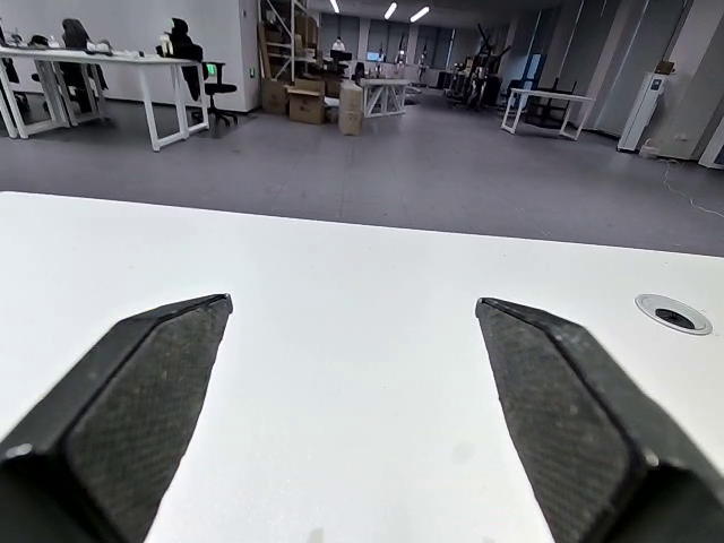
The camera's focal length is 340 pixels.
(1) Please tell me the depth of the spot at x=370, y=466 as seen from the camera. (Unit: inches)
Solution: 7 inches
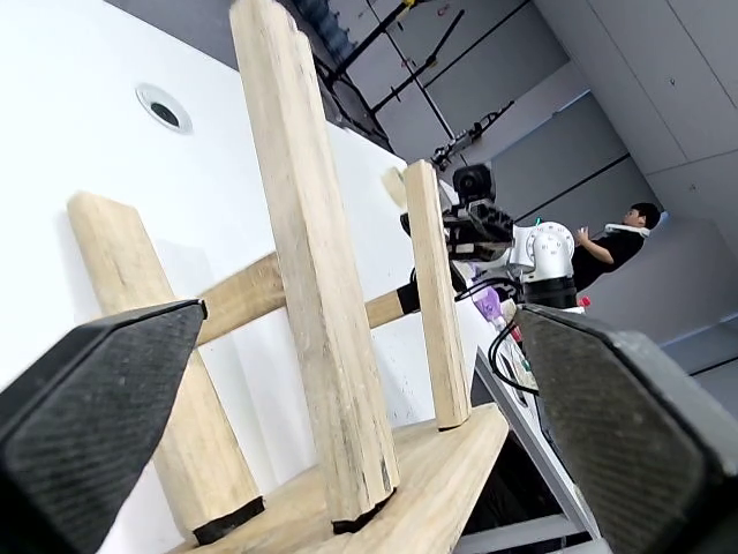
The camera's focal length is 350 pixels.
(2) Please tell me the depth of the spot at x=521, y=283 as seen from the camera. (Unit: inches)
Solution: 19 inches
